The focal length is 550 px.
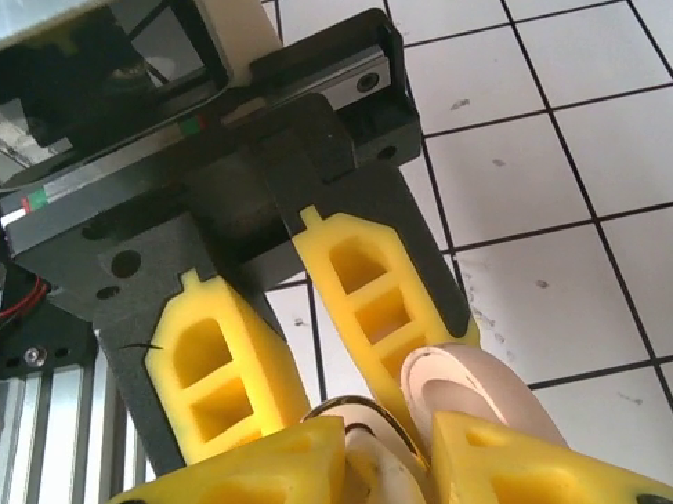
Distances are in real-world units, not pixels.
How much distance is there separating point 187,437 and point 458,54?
418 mm

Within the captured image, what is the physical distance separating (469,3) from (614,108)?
0.540 feet

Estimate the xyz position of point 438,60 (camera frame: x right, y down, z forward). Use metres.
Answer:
(0.086, -0.161, 0.449)

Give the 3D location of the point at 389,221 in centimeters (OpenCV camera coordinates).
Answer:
(1.1, -0.6, 10.8)

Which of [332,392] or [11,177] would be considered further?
[332,392]

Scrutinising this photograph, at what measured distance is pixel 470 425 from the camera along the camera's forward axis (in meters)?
0.08

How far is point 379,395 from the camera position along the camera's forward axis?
4.16 inches

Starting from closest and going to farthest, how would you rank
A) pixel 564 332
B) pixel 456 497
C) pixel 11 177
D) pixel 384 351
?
pixel 456 497
pixel 11 177
pixel 384 351
pixel 564 332

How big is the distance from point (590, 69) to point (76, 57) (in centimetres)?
43.9

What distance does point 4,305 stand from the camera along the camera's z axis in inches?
15.86

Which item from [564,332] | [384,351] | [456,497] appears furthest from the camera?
[564,332]

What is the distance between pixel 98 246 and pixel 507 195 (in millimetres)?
318

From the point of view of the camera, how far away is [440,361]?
0.09 metres

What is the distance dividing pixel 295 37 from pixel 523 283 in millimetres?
303

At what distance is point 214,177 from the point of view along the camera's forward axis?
11.3 cm

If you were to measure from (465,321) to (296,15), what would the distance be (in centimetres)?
46.6

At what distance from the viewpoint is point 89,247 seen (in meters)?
0.11

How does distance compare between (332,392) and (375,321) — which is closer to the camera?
(375,321)

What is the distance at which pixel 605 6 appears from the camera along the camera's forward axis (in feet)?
1.45

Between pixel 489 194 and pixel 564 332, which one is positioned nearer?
pixel 564 332

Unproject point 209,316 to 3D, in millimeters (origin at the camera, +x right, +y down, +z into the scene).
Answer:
(-24, 12, 106)

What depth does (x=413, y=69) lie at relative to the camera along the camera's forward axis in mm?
449

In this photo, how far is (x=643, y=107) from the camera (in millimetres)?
391
